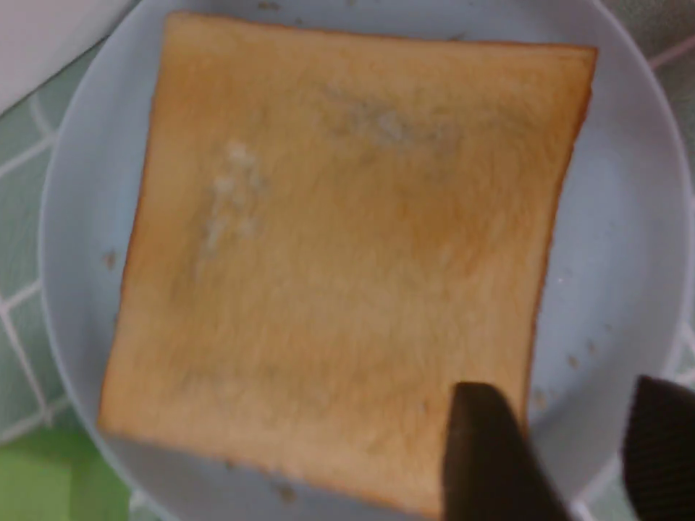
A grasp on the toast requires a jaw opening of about 110mm.
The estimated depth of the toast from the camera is 168mm.
